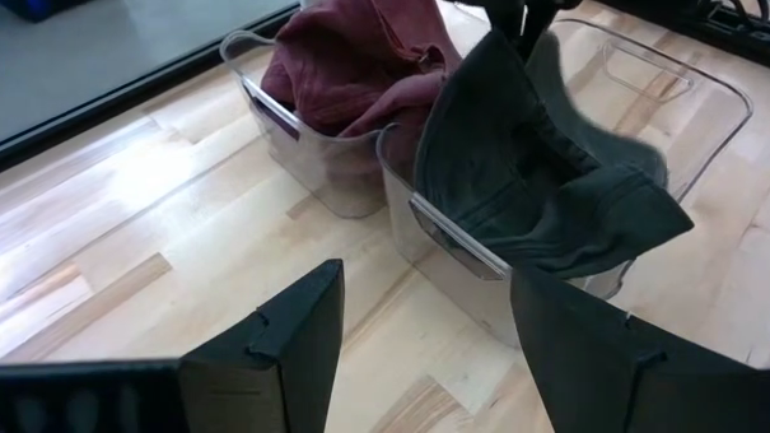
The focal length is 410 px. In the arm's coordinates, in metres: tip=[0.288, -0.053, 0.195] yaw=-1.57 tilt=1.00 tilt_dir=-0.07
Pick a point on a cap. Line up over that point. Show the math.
Cap: pixel (532, 177)
Where the gripper would land: (377, 419)
Offset right in the picture: about 0.112 m
Offset up in the picture: about 0.161 m
Picture right, in the arm's axes = (cos(yaw), sin(yaw)) = (cos(-1.57), sin(-1.57)) = (0.001, -1.000)
Picture up, in the arm's axes = (-sin(yaw), cos(yaw)) = (1.000, 0.001)
Move = offset right * picture right + offset up * picture up = 0.112 * (0.001, -1.000) + 0.161 * (1.000, 0.001) = (0.161, -0.112) m
Goal = tip + move = (0.288, -0.053) + (0.161, -0.112) = (0.449, -0.165) m
Length of the move = sqrt(0.161^2 + (-0.112)^2) = 0.196 m
Lined up already (within 0.02 m)? 0.196 >= 0.02, so no
